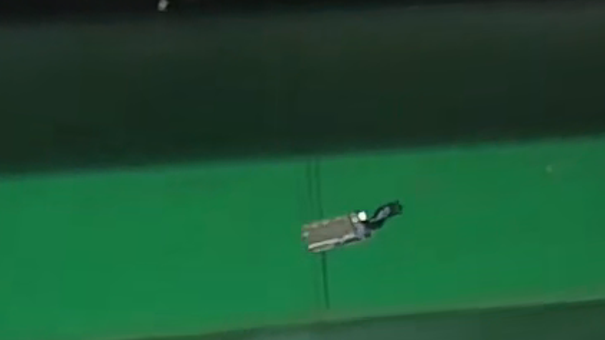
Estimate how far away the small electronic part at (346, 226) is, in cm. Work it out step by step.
Edges: (301, 238), (401, 212)
Physical size ≈ 6.2 cm
Apparent size = sqrt((401 - 301)^2 + (238 - 212)^2) = 103 px
Focal length ≈ 820 px
Distance = focal length * physical size / apparent size = 820 * 6.2 / 103 = 49.4 cm
